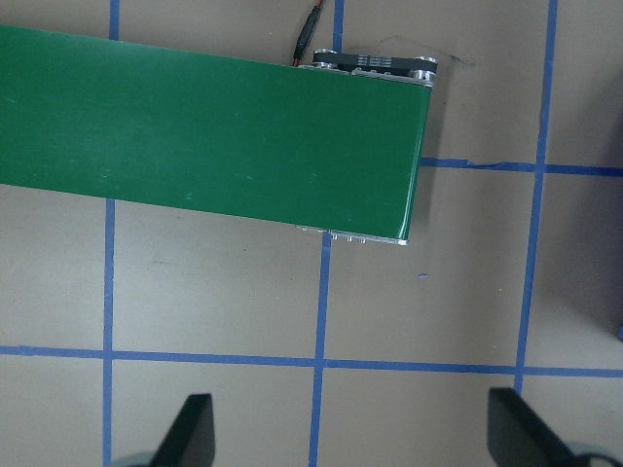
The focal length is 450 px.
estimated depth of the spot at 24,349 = 51.7 cm
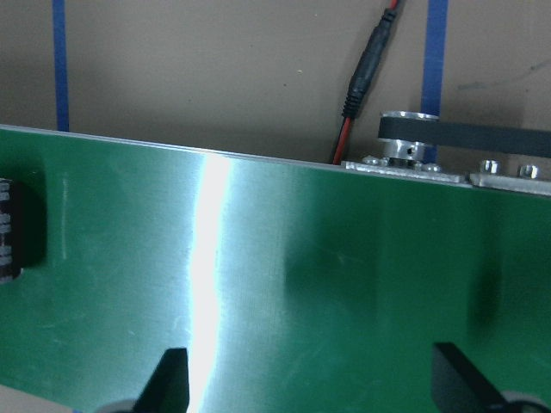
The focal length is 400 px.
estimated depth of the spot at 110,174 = 19.9 cm
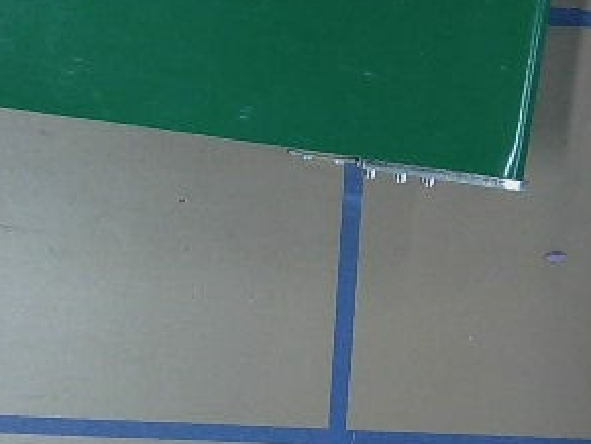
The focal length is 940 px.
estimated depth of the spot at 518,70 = 43.2 cm
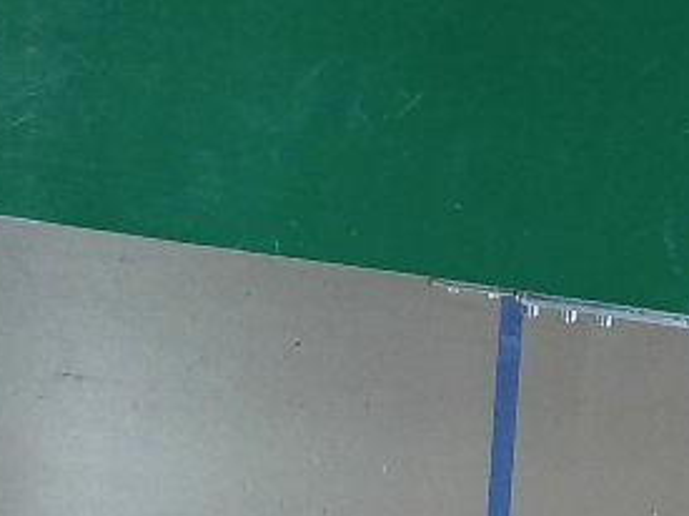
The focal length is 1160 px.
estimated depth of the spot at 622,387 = 50.0 cm
